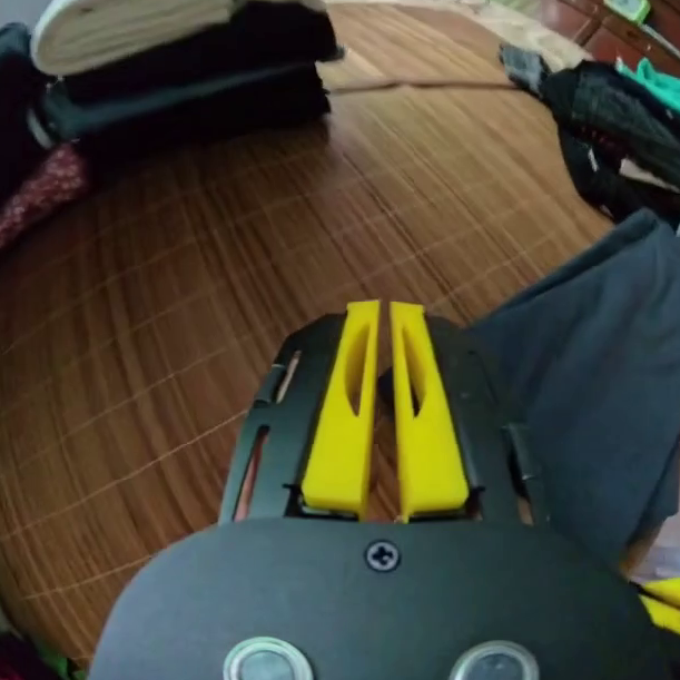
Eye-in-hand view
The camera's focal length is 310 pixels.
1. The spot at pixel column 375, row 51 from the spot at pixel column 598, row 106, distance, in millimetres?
557 mm.
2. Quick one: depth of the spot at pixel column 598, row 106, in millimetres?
434 mm.
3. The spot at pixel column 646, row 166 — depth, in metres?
0.446 m.
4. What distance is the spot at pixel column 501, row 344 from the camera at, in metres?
0.273 m.
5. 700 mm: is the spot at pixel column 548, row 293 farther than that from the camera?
No.
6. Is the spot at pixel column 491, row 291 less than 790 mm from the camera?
Yes.
